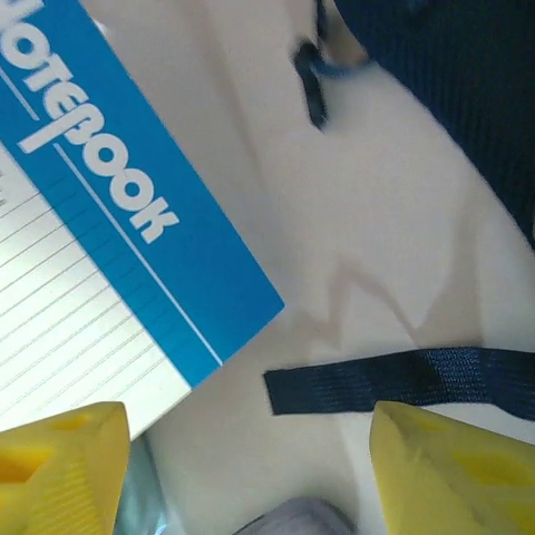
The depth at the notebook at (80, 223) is 7.1 inches.
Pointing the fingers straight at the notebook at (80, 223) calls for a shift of 2.7 inches to the left and 0.3 inches up.
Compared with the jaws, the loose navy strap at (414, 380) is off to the right.
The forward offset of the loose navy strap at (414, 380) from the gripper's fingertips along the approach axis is 3.2 inches.
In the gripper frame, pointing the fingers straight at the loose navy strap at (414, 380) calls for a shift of 2.9 inches to the right and 2.3 inches down.
